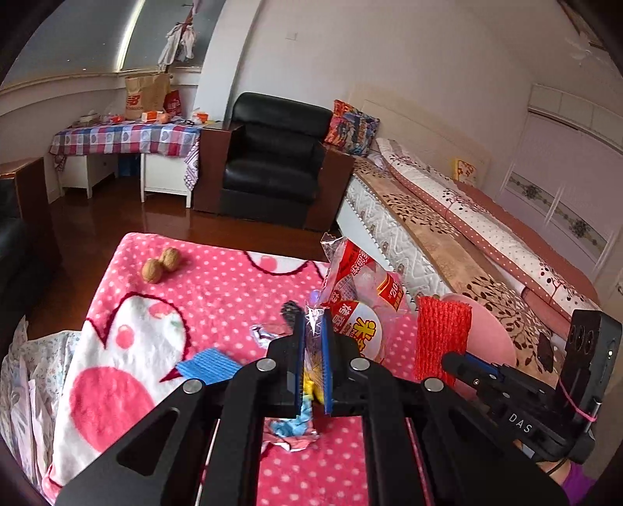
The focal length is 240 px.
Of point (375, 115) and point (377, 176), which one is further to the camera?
point (375, 115)

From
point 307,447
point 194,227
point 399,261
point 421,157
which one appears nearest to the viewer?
point 307,447

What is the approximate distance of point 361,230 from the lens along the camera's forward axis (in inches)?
47.96

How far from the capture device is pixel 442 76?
1.54m

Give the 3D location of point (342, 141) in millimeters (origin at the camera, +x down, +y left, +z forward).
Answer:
(-840, -221, 1603)

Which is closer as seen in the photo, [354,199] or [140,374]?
[140,374]

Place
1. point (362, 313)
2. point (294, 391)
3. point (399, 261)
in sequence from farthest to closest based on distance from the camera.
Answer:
point (399, 261), point (362, 313), point (294, 391)

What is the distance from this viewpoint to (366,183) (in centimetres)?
120.7

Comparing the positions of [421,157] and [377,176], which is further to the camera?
[421,157]

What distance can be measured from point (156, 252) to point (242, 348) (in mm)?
212

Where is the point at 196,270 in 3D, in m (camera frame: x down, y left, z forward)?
(0.022, 0.179, 0.339)

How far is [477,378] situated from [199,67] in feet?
7.29

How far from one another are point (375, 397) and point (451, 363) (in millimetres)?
146

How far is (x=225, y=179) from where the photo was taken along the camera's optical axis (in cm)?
124.5

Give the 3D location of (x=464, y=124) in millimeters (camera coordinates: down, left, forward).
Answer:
(-1346, -1550, 1812)

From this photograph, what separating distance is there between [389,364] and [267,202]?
4.050ft

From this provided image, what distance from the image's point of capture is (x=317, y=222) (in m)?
1.52

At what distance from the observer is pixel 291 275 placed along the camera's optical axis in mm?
396

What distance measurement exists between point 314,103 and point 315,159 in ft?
2.02

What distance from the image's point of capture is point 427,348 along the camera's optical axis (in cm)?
18.9

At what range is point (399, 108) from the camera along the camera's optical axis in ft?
5.44

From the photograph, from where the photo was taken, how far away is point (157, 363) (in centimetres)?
20.6

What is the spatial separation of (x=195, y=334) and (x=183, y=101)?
2.07m
